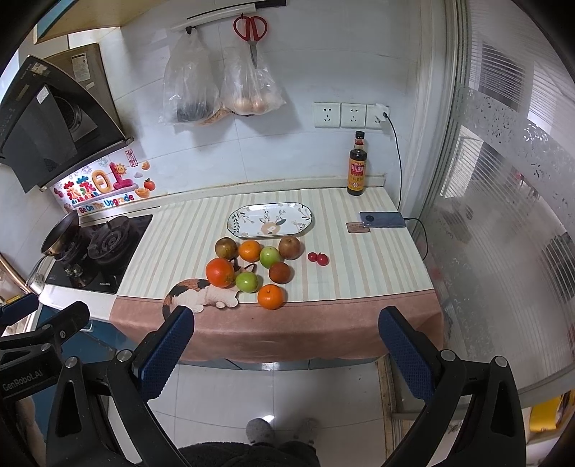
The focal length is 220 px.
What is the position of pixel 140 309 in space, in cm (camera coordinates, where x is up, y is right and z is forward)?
(-19.7, -43.8, 54.2)

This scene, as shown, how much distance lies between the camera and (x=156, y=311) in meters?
0.539

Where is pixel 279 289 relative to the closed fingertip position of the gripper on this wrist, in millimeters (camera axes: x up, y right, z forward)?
(-71, -18, 400)

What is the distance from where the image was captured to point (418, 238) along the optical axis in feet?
2.514

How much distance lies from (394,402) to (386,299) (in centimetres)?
83.8

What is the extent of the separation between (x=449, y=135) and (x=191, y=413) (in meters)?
1.712

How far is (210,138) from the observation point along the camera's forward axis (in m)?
0.688

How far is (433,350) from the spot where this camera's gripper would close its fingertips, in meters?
0.085

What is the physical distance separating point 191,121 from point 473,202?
84.1 cm

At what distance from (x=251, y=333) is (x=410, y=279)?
44.9 centimetres

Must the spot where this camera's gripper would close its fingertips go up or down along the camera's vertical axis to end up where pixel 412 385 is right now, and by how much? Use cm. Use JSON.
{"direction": "down", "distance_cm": 2.2}

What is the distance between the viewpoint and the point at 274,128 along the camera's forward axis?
0.676 meters

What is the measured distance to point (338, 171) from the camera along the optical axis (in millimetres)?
809

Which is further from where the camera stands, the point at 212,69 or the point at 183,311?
the point at 212,69

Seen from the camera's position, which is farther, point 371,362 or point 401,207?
point 371,362

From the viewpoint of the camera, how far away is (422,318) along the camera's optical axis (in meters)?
0.480

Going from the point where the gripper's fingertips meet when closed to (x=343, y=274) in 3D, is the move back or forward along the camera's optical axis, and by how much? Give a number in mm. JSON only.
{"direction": "forward", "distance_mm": 451}

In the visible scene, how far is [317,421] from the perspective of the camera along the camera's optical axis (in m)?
0.866

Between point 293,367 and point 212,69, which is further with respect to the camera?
point 293,367

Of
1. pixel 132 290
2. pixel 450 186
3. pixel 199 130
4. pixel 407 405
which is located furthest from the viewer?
pixel 407 405

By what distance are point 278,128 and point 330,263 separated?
471 millimetres

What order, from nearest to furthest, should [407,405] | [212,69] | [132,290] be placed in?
[212,69]
[132,290]
[407,405]

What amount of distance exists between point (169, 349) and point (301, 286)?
49.9 cm

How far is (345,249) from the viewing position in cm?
63.8

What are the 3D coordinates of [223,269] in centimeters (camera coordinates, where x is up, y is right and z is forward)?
(-6.5, -16.1, 55.1)

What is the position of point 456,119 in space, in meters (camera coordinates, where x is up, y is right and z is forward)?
(0.370, 0.507, 0.435)

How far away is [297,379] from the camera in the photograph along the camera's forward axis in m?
1.041
